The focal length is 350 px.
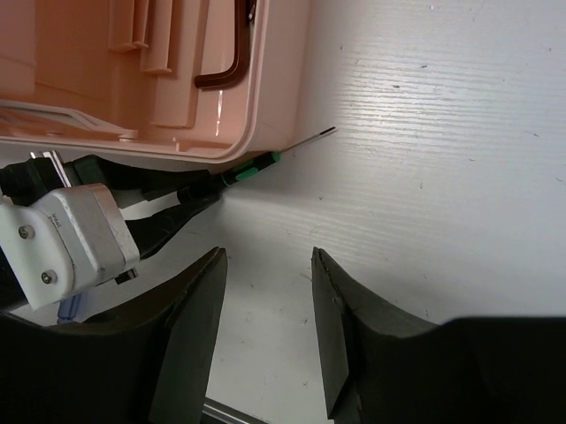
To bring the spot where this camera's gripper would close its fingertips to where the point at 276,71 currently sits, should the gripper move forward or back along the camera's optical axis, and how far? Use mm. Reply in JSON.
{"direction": "forward", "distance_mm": 50}

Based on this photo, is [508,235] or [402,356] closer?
[402,356]

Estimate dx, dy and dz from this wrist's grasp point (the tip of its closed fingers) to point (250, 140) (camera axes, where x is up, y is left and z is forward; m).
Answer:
(0.056, 0.010, 0.027)

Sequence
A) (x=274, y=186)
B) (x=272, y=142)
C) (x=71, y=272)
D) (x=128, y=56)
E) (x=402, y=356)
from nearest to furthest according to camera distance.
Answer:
(x=402, y=356) < (x=71, y=272) < (x=272, y=142) < (x=274, y=186) < (x=128, y=56)

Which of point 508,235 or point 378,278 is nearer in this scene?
point 508,235

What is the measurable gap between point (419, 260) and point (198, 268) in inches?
7.45

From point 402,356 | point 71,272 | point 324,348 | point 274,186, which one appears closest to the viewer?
point 402,356

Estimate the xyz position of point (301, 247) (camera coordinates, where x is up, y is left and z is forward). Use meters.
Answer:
(-0.025, -0.015, 0.285)

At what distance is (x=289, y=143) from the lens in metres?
0.275

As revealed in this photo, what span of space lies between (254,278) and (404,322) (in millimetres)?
238

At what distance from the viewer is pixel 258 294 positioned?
0.994 feet

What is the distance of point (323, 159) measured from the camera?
27.2 centimetres

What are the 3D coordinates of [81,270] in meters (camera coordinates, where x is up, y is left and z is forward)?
(-0.023, 0.086, 0.146)

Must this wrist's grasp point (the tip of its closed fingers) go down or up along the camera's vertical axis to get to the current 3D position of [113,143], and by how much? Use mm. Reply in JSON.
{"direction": "up", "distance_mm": 62}

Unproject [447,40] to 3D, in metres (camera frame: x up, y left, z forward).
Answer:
(0.122, -0.113, 0.235)

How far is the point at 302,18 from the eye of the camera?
0.248 meters

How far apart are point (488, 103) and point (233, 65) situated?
19.0 cm

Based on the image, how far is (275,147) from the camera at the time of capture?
0.812 feet

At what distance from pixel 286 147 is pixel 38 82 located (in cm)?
19.7

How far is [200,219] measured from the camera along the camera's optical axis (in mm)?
316

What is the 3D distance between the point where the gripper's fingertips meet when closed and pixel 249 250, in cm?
15.4

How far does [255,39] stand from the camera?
0.540 ft

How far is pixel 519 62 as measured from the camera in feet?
0.730

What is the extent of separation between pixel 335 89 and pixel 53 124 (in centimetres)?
20.7

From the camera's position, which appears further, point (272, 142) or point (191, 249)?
point (191, 249)

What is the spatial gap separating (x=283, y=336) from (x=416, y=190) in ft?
0.536

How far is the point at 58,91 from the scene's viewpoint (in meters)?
0.278
